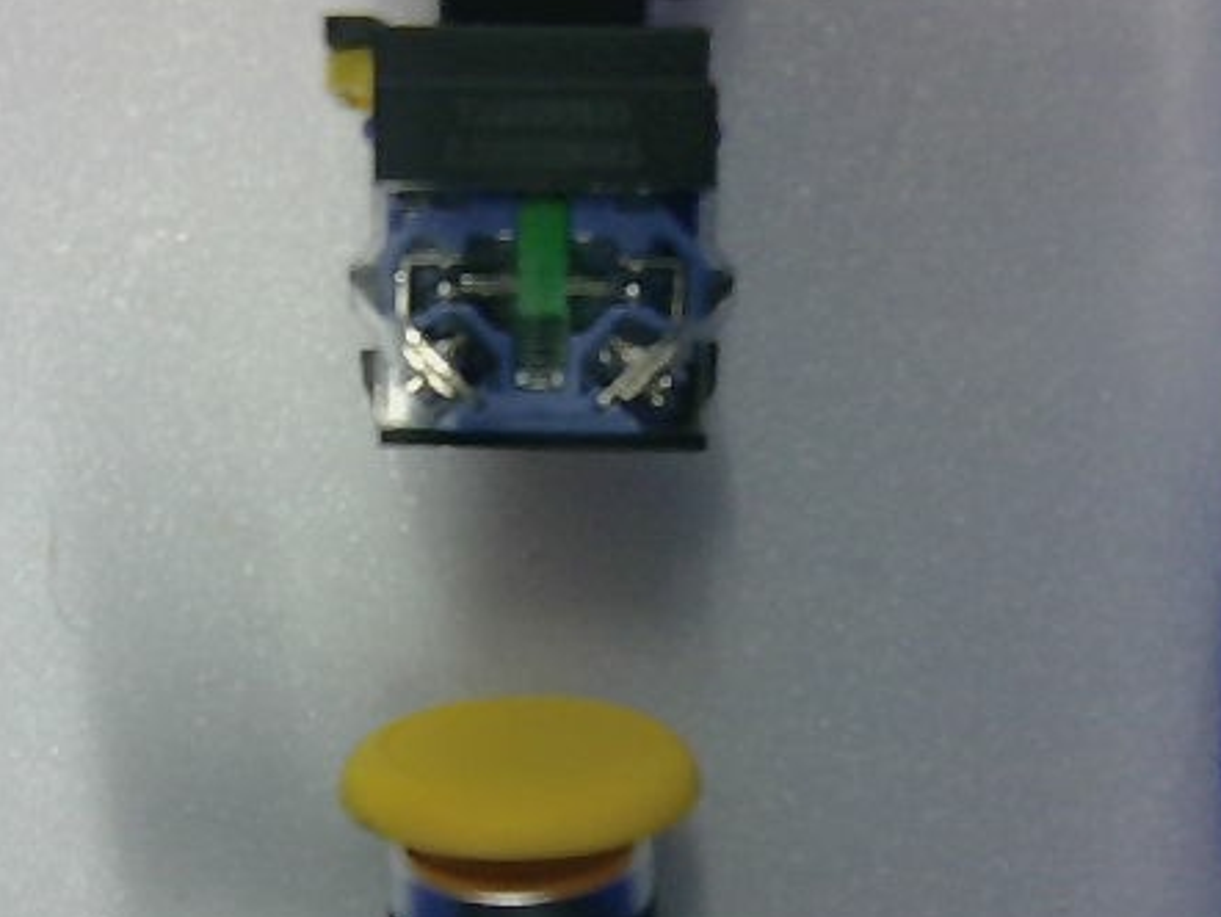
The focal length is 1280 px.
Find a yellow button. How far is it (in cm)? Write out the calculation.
Position in the image: (509, 777)
Edges: (343, 778), (697, 778)
Size in pixels = 697 − 343 = 354 px
True size ≈ 3.9 cm
Depth = focal length × true size / size in pixels = 1280 × 3.9 / 354 = 14.1 cm
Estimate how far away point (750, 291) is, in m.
0.153
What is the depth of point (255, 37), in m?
0.149
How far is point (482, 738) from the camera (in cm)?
14.5
